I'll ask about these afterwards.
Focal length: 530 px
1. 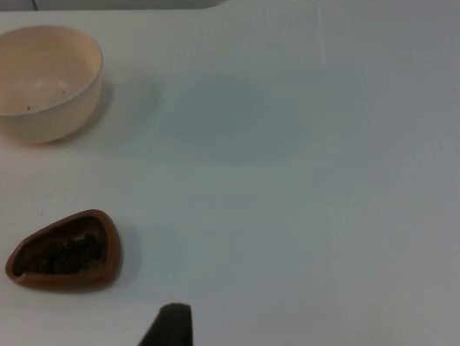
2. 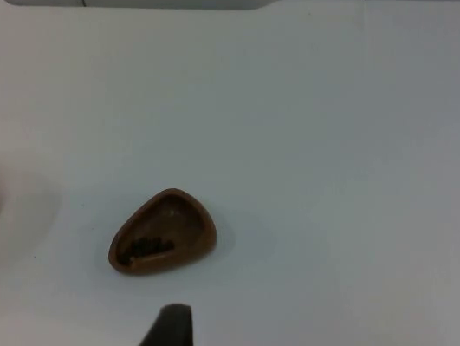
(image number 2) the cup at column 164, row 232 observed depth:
0.468 m
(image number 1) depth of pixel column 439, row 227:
0.468 m
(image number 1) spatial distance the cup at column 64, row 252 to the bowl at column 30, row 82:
0.236 m
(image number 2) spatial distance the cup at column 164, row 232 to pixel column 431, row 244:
0.232 m
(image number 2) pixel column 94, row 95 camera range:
0.618 m
